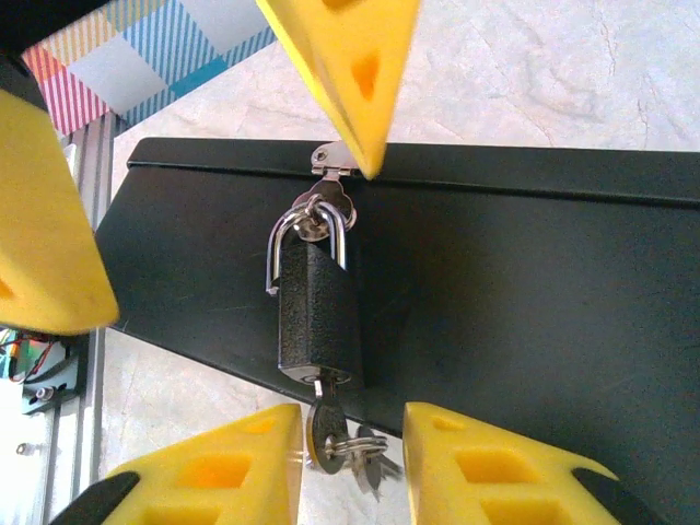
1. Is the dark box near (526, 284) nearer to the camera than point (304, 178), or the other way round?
The dark box near (526, 284).
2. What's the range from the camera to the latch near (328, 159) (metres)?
0.145 m.
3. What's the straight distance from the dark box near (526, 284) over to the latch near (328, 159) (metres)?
0.075 m.
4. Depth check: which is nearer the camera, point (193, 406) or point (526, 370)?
Point (526, 370).
